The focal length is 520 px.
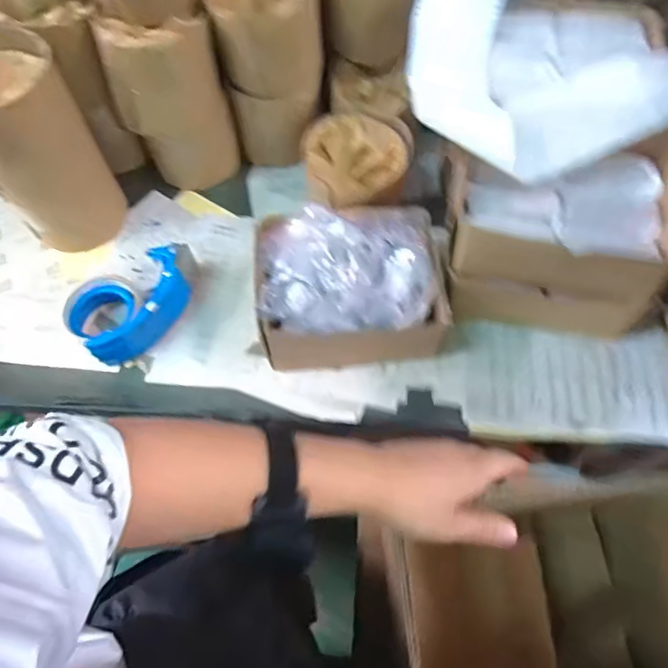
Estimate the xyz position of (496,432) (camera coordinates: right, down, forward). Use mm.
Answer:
(171, 105, 551)

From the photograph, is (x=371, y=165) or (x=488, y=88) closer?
(x=488, y=88)

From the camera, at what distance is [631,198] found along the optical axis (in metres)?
0.51

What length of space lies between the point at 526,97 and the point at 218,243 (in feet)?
1.26

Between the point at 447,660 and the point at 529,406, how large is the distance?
29.9cm

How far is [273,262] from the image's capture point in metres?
0.55

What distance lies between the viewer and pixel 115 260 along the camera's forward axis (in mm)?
655

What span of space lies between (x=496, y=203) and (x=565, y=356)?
0.19 meters

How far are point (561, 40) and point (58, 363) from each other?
2.135 ft

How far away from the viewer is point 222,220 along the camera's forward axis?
675 millimetres

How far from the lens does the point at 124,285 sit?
23.63 inches

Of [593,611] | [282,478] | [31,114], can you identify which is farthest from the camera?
[593,611]

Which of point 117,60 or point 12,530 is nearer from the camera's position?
point 12,530

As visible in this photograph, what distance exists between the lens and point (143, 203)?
68.7 cm

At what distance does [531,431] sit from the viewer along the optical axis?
54.8 cm

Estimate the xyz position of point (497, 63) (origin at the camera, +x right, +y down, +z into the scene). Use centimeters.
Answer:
(16.7, -27.6, 53.1)

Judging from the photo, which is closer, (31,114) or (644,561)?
(31,114)

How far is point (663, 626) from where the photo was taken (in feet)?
1.60

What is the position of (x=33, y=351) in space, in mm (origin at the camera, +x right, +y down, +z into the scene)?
(-353, 21, 612)

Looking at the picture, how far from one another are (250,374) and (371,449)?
0.23 m

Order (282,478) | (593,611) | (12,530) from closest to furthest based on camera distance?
1. (12,530)
2. (282,478)
3. (593,611)

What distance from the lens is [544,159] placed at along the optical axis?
19.28 inches

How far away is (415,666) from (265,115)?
0.57 metres
